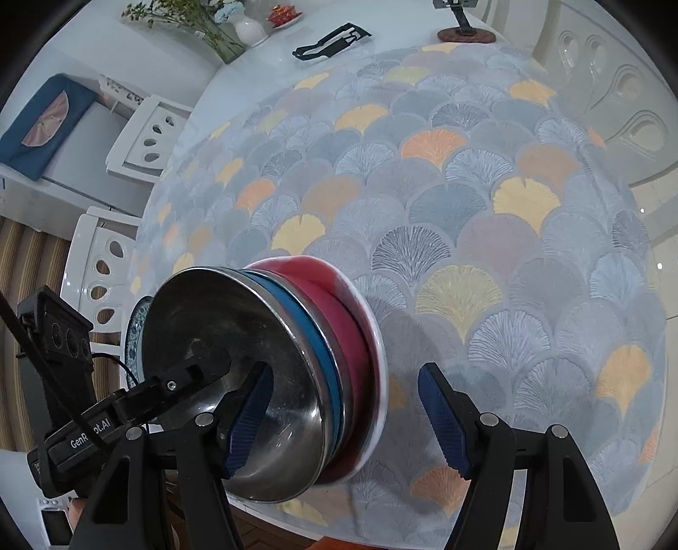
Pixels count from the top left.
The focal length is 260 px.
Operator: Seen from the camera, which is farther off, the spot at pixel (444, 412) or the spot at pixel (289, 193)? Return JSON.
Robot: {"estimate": "spot at pixel (289, 193)"}
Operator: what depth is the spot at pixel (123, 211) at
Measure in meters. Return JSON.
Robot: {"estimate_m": 0.520}
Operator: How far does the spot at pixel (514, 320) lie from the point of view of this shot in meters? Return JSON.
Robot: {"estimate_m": 0.138}
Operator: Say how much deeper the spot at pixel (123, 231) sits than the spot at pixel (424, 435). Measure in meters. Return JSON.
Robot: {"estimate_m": 0.349}
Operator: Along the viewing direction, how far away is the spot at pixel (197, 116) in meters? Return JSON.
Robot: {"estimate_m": 0.500}
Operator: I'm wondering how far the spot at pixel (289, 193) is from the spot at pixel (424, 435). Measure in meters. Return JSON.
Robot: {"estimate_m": 0.239}
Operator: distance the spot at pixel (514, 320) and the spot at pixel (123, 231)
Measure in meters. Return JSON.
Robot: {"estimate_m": 0.798}
